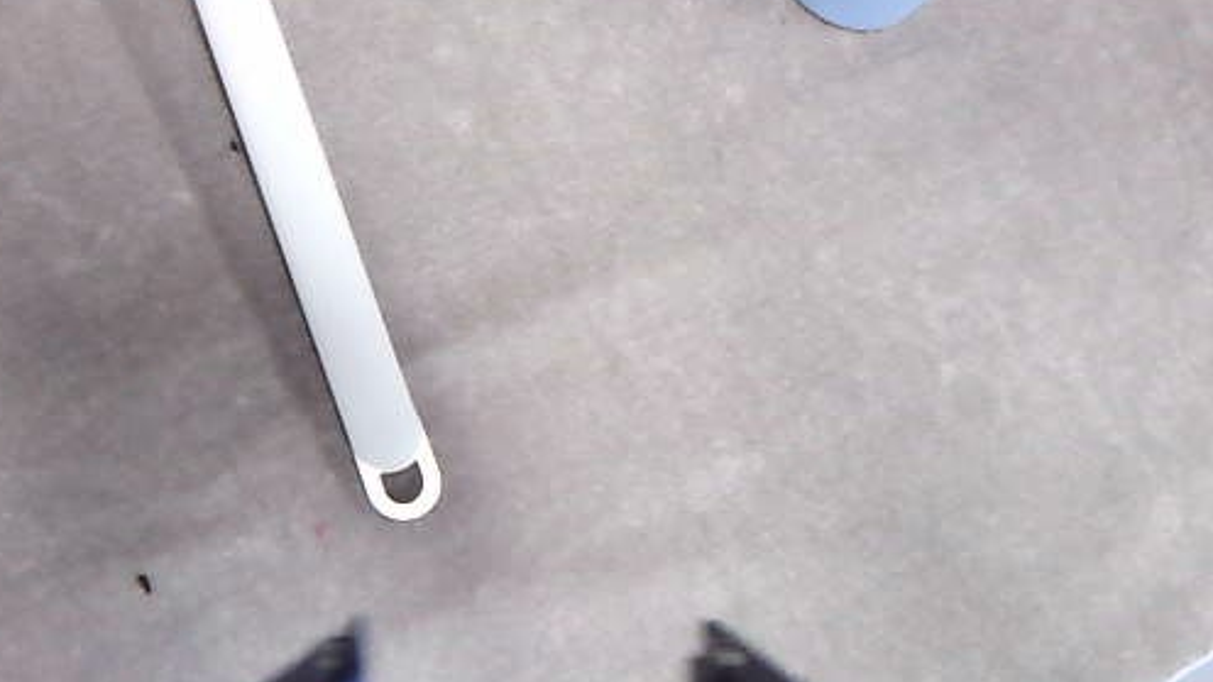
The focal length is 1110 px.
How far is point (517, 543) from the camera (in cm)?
29.2
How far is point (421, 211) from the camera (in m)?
0.312
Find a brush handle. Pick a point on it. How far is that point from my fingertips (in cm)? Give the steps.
Where the fingertips would meet: pixel (529, 661), depth ≈ 13.3 cm
Brush handle: pixel (390, 441), depth ≈ 28.6 cm
Forward = object depth - fingertip depth = 28.6 - 13.3 = 15.3 cm
Right of the fingertips ≈ -3.6 cm
Down from the fingertips ≈ -2.6 cm
Distance = √(forward² + right² + down²) = √(15.3² + (-3.6)² + (-2.6)²) = 15.9 cm
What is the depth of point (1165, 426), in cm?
35.3
